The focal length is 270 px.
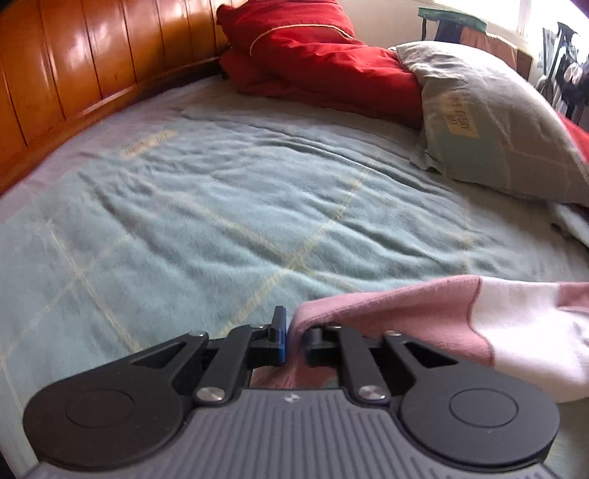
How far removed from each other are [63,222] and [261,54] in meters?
0.555

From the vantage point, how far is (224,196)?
31.2cm

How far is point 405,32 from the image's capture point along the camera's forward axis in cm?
145.5

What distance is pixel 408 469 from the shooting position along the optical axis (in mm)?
34

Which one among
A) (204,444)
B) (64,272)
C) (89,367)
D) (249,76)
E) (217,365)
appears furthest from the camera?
(249,76)

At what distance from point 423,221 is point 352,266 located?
0.124m

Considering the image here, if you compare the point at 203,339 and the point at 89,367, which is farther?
the point at 89,367

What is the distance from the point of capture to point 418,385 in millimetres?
57

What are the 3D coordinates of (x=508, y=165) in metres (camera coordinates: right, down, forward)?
(0.368, -0.140, 0.340)

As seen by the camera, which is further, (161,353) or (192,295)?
(192,295)

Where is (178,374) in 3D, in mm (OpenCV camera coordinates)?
(-31, 34, 65)

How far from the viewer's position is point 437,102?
409mm

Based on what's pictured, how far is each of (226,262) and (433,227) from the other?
23.5cm

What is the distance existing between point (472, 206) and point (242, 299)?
1.119 feet

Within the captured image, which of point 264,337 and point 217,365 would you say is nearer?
point 217,365

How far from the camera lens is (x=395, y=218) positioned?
30.0cm

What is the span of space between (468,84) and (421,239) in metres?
0.381

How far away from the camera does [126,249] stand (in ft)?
0.808

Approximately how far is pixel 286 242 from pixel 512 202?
39.9 centimetres

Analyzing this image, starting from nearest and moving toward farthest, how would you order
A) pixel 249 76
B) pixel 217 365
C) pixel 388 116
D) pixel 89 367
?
1. pixel 217 365
2. pixel 89 367
3. pixel 388 116
4. pixel 249 76

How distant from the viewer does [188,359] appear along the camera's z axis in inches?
2.83

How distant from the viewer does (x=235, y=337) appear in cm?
9.5

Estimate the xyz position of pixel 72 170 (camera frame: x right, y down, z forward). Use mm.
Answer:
(-403, -144, 370)
